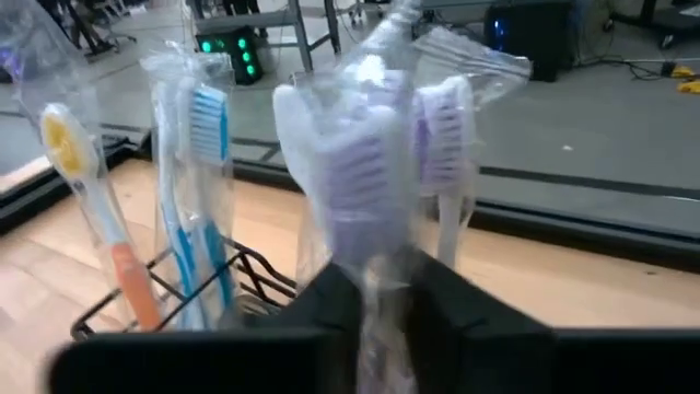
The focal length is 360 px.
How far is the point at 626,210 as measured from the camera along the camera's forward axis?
4.531 feet

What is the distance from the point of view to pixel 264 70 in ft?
11.379

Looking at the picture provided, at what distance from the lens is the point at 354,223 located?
3.41 inches

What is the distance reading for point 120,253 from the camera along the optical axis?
0.164m

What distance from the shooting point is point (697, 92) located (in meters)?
1.936

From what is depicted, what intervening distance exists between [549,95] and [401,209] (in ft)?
8.294

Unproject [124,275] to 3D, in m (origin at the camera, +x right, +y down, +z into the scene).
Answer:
(-0.105, 0.038, 0.165)

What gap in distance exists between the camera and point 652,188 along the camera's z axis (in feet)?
4.756

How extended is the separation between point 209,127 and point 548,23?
260.5 cm

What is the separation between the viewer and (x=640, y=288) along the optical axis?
0.230m

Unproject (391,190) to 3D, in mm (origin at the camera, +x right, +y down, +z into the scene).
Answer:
(10, -1, 86)

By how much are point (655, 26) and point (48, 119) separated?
349.8 centimetres

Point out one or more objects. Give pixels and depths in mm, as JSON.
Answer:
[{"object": "wrapped purple-bristled toothbrush", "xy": [366, 187], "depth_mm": 85}]

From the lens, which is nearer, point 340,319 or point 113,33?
point 340,319

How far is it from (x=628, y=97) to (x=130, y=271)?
2588 mm

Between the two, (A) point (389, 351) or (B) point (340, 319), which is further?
(A) point (389, 351)

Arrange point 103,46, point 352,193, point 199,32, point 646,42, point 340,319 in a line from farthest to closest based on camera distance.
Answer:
point 103,46
point 199,32
point 646,42
point 352,193
point 340,319

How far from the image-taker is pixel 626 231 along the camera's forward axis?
252 millimetres
